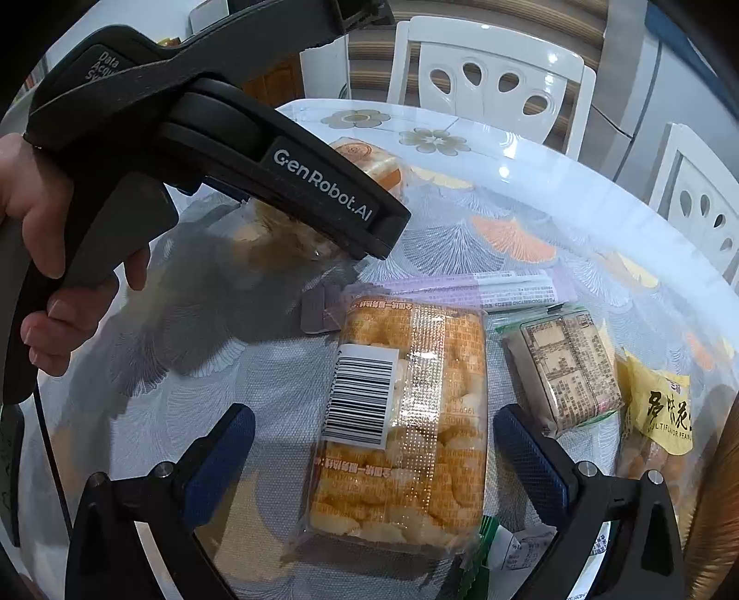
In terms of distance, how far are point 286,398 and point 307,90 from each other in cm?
176.4

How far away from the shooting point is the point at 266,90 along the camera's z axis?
90.5 centimetres

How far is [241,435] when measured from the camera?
10.2 cm

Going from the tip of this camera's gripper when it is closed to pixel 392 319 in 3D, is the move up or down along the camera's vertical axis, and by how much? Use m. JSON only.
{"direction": "up", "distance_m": 0.038}

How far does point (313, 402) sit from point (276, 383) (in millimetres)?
21

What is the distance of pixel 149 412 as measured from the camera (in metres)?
0.117

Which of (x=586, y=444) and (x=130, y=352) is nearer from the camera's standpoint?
(x=586, y=444)

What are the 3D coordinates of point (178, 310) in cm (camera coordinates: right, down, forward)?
(-12.0, -0.8, 14.9)

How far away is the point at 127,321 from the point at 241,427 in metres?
0.133

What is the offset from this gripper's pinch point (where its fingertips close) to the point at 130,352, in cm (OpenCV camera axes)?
(-15.5, -1.8, 0.4)

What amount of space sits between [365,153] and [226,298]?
0.388 feet

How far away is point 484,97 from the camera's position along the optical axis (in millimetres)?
421

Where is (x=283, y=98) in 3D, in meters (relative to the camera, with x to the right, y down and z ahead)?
(-0.427, -1.110, 1.028)

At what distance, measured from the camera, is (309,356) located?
134 millimetres

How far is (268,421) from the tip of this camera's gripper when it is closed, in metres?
0.049

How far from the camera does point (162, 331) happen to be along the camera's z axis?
0.465 ft

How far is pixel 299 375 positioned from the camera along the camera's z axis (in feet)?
0.426

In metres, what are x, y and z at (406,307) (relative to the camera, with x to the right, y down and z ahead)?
(0.015, -0.006, 0.114)

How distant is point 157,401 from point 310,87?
1750 millimetres

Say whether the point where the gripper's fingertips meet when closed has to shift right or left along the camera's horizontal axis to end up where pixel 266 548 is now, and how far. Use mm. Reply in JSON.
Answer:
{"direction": "left", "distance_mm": 45}

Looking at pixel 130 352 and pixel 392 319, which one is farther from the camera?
pixel 130 352

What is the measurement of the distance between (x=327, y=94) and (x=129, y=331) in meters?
1.712

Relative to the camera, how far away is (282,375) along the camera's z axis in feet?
0.426

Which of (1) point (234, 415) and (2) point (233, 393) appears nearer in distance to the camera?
(1) point (234, 415)

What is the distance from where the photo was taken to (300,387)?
0.415 feet
